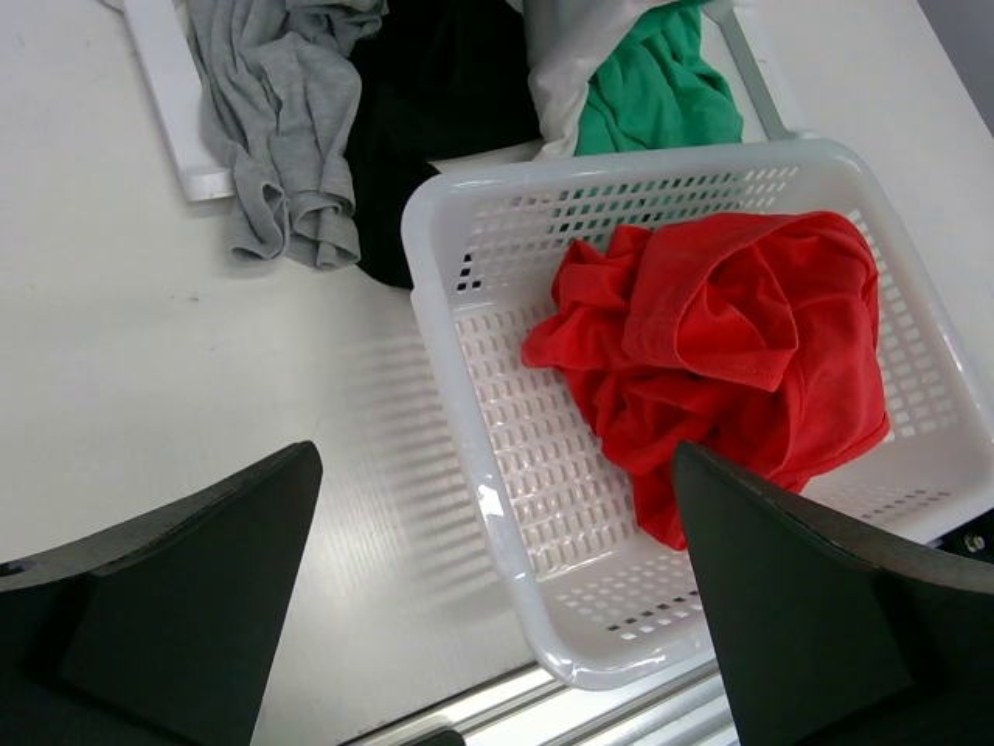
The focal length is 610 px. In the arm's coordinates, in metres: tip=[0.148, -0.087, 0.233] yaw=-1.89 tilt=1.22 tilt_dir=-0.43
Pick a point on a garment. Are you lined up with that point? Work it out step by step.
Garment: at (719, 333)
Where the gripper would land if it went straight down: (391, 529)
Error right in the image ≈ 0.156 m
Error up in the image ≈ 0.096 m
Image right, in the arm's axes = (cos(yaw), sin(yaw)) = (cos(-1.89), sin(-1.89)) = (-0.314, -0.949)
Image up, in the arm's axes = (-sin(yaw), cos(yaw)) = (0.949, -0.314)
Move = error right * image right + error up * image up = 0.156 * (-0.314, -0.949) + 0.096 * (0.949, -0.314) = (0.042, -0.178) m
Target = tip + move = (0.148, -0.087) + (0.042, -0.178) = (0.190, -0.265) m
Distance to move = sqrt(0.042^2 + (-0.178)^2) = 0.183 m
Lined up (within 0.02 m)? 0.183 >= 0.02, so no
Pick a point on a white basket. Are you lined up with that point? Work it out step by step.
White basket: at (606, 599)
Where the gripper would land if it went straight down: (391, 529)
Error right in the image ≈ 0.118 m
Error up in the image ≈ -0.040 m
Image right, in the arm's axes = (cos(yaw), sin(yaw)) = (cos(-1.89), sin(-1.89)) = (-0.314, -0.949)
Image up, in the arm's axes = (-sin(yaw), cos(yaw)) = (0.949, -0.314)
Move = error right * image right + error up * image up = 0.118 * (-0.314, -0.949) + (-0.040) * (0.949, -0.314) = (-0.075, -0.099) m
Target = tip + move = (0.148, -0.087) + (-0.075, -0.099) = (0.073, -0.186) m
Distance to move = sqrt((-0.075)^2 + (-0.099)^2) = 0.124 m
Lined up (within 0.02 m)? 0.124 >= 0.02, so no
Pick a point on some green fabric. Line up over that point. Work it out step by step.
Green fabric: at (657, 97)
Where the gripper would land if it went straight down: (391, 529)
Error right in the image ≈ 0.176 m
Error up in the image ≈ 0.315 m
Image right, in the arm's axes = (cos(yaw), sin(yaw)) = (cos(-1.89), sin(-1.89)) = (-0.314, -0.949)
Image up, in the arm's axes = (-sin(yaw), cos(yaw)) = (0.949, -0.314)
Move = error right * image right + error up * image up = 0.176 * (-0.314, -0.949) + 0.315 * (0.949, -0.314) = (0.244, -0.266) m
Target = tip + move = (0.148, -0.087) + (0.244, -0.266) = (0.392, -0.353) m
Distance to move = sqrt(0.244^2 + (-0.266)^2) = 0.361 m
Lined up already (within 0.02 m)? 0.361 >= 0.02, so no
